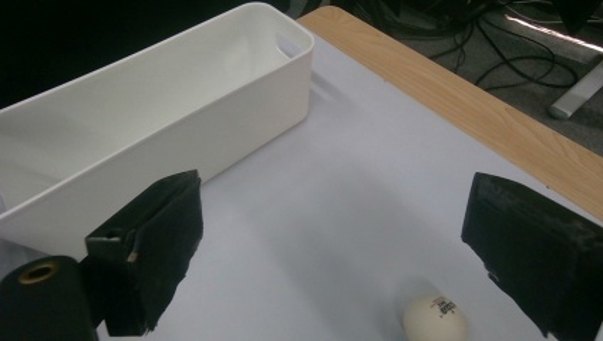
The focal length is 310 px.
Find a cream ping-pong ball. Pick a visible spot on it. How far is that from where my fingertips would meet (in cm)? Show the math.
Where the fingertips would meet: at (325, 187), depth ~ 11.2 cm
Cream ping-pong ball: at (434, 321), depth ~ 19.7 cm
Forward = object depth - fingertip depth = 19.7 - 11.2 = 8.5 cm
Right of the fingertips ~ 7.7 cm
Down from the fingertips ~ 9.1 cm
Distance = sqrt(forward**2 + right**2 + down**2) = sqrt(8.5**2 + 7.7**2 + 9.1**2) = 14.6 cm
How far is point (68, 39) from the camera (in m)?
0.983
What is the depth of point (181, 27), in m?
1.162
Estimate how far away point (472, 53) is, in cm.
136.6
